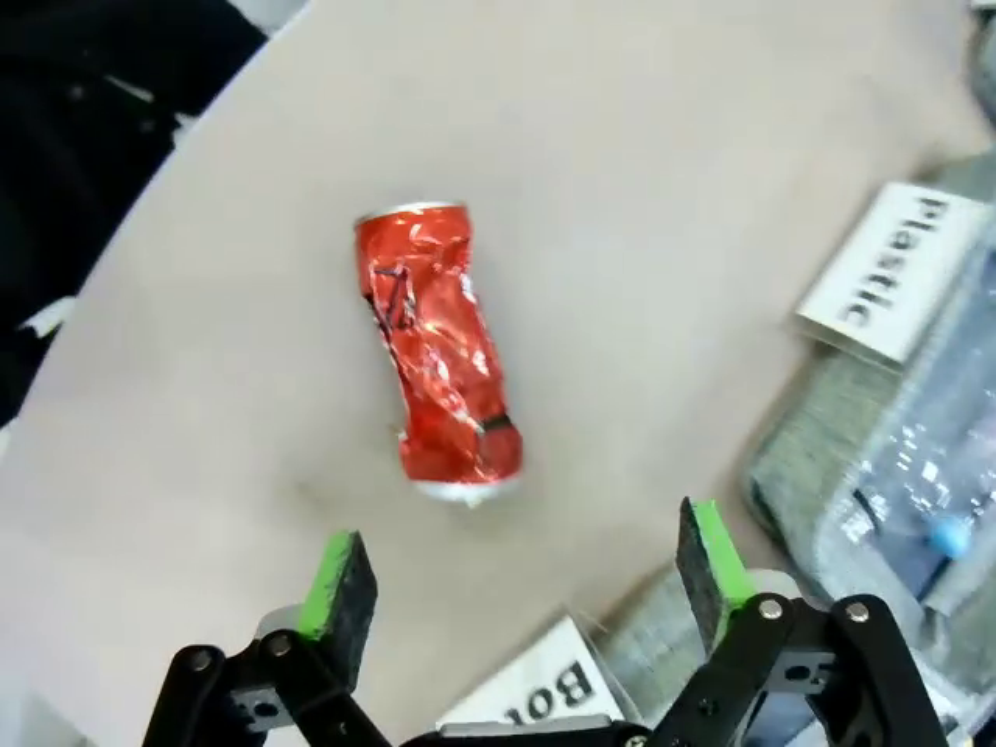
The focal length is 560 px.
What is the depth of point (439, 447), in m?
0.24
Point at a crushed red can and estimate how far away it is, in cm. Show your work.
Position in the image: (438, 355)
Opposite edges: (403, 205), (474, 504)
Apparent span = √((474 - 403)² + (504 - 205)²) = 307 px
Physical span ≈ 12.6 cm
Depth = focal length · physical span / apparent span = 560 · 12.6 / 307 = 23.0 cm
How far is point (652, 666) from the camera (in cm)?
23.9
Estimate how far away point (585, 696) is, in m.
0.24
